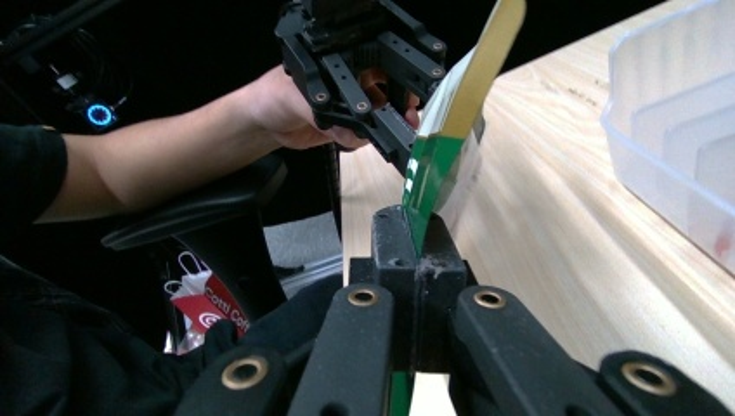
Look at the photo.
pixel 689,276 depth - 196 mm
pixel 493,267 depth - 253 mm
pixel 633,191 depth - 247 mm
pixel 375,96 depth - 248 mm
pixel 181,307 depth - 1143 mm
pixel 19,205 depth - 332 mm
